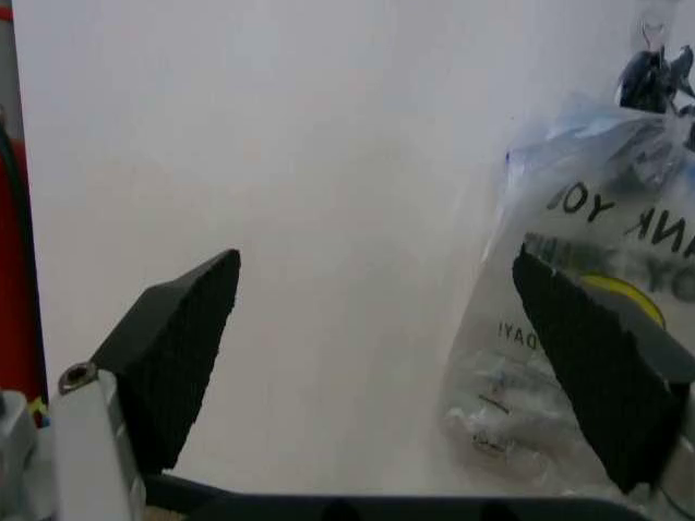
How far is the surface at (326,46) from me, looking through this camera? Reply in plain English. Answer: Seen from the camera, the surface at (326,46) lies at a depth of 43.5 centimeters.
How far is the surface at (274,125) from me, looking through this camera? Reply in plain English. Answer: Seen from the camera, the surface at (274,125) lies at a depth of 46.0 centimeters.
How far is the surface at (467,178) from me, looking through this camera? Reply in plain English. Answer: Seen from the camera, the surface at (467,178) lies at a depth of 44.9 centimeters.
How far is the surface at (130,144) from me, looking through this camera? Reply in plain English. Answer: Seen from the camera, the surface at (130,144) lies at a depth of 48.4 centimeters.
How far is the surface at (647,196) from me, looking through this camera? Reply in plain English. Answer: Seen from the camera, the surface at (647,196) lies at a depth of 40.4 centimeters.
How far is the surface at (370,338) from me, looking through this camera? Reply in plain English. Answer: Seen from the camera, the surface at (370,338) lies at a depth of 50.3 centimeters.
